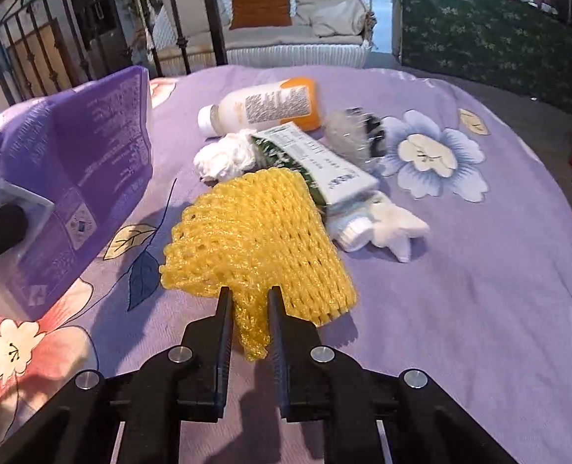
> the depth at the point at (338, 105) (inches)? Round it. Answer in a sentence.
Relative to the camera, the point at (338, 105) sits at a depth of 14 inches.
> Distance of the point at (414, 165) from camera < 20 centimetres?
no
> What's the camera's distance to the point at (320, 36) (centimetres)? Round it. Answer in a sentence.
The camera is separated from the point at (320, 36) by 120 centimetres.
